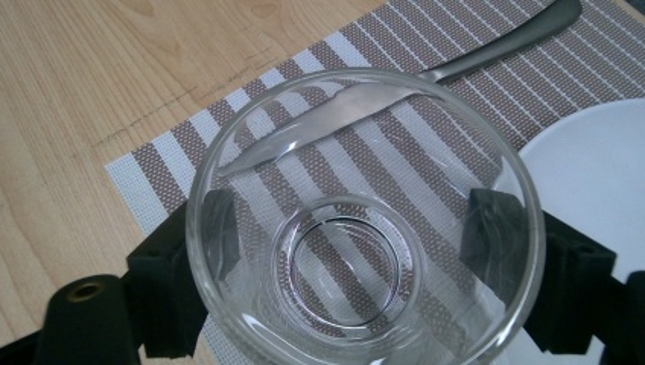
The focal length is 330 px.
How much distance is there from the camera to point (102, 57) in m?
0.19

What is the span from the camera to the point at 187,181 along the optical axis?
0.17 m

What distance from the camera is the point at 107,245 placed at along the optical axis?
159mm

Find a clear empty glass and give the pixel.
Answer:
[365,228]

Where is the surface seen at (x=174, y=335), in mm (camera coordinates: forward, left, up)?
(69, 31, -32)

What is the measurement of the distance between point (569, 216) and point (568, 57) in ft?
0.33

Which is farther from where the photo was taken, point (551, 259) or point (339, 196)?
point (339, 196)

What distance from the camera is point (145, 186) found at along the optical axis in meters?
0.17

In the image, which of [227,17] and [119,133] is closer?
[119,133]

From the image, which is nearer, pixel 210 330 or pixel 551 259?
pixel 551 259

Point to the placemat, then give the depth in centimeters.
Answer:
(174, 174), 17.0 centimeters

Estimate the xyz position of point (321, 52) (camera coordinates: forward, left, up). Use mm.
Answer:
(193, 0, 77)

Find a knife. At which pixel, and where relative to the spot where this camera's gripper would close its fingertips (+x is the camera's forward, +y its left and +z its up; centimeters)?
(489, 50), offset (7.4, -8.6, 8.3)

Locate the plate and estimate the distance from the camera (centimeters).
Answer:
(601, 169), 16.3 centimeters

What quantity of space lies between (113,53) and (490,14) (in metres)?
0.23

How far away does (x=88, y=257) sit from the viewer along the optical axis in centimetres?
15.7

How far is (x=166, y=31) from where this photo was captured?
198mm

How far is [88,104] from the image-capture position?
18.3cm

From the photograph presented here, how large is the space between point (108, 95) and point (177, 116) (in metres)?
0.04

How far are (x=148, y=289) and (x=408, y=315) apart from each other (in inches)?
4.15

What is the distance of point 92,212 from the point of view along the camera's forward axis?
164 millimetres
